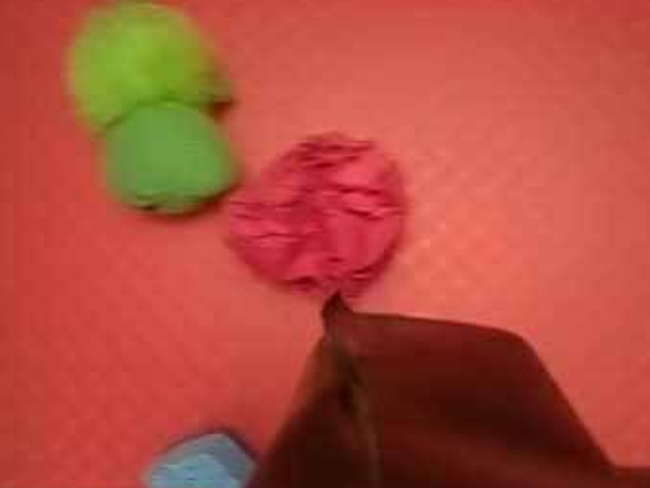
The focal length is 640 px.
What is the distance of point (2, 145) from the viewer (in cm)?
22.4

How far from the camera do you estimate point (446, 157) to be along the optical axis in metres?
0.215

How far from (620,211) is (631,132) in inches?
1.08

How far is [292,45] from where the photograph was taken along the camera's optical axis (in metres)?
0.220

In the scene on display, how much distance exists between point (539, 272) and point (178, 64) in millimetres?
132

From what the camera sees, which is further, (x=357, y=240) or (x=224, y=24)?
(x=224, y=24)

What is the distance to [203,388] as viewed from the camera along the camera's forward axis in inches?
8.46

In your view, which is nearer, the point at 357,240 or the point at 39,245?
the point at 357,240

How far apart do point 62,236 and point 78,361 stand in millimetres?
42

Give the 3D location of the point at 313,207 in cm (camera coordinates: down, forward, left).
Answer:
(-1.0, 17.7, 0.3)

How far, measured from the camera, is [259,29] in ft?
0.725

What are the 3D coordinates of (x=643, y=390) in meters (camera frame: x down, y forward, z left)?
(0.050, 0.207, -0.110)

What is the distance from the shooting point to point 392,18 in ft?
0.718

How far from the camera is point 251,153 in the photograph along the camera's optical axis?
0.717ft

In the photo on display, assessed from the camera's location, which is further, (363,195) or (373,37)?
(373,37)

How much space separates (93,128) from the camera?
199 mm

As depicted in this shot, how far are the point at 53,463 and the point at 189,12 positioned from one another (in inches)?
6.30

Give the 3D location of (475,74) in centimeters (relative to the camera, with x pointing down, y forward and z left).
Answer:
(-5.7, 21.6, -5.0)

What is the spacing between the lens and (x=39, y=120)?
22.3cm

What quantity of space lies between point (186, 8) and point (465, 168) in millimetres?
108

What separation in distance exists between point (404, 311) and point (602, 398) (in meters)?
0.075
